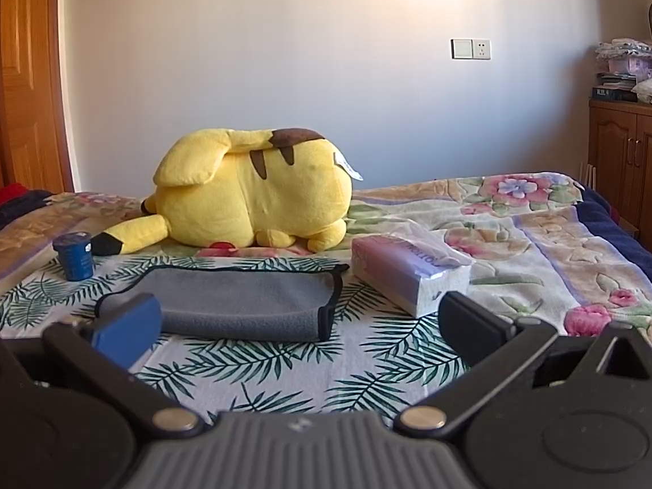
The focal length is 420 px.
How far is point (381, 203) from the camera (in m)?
0.943
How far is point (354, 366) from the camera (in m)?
0.387
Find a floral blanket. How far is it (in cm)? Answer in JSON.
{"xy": [541, 264], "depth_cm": 59.4}
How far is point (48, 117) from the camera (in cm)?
171.3
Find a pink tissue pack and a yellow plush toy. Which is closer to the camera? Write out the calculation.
Pink tissue pack: pixel (408, 264), depth ≈ 47.9 cm
Yellow plush toy: pixel (241, 189), depth ≈ 75.7 cm
Comparison: 47.9 < 75.7
Closer: pink tissue pack
